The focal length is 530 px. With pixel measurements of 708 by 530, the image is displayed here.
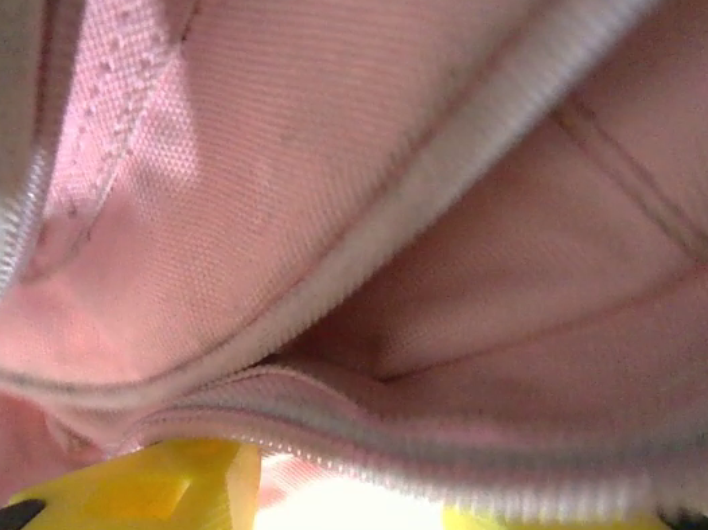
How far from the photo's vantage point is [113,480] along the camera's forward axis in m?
0.07

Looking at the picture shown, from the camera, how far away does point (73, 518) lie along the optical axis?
0.06 m

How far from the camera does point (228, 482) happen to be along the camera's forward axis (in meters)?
0.07

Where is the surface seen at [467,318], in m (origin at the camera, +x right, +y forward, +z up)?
(0.016, 0.076, -0.008)

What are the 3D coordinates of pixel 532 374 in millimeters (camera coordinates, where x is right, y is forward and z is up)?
(24, 71, -14)

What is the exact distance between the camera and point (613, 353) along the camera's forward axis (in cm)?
6.8

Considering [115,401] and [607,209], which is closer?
[607,209]

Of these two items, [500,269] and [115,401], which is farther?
[115,401]

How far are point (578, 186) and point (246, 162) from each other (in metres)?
0.04

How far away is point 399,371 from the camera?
80 millimetres

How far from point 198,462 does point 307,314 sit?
26mm

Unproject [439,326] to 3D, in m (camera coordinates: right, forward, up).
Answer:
(0.012, 0.077, -0.009)

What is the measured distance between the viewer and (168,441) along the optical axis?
0.264 feet

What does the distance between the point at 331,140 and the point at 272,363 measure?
0.04 meters

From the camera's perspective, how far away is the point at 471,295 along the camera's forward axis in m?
0.08

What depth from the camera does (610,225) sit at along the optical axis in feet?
0.23

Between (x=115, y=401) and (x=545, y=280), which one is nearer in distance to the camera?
(x=545, y=280)

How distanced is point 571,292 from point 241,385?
0.05 meters

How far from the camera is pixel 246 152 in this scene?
75mm
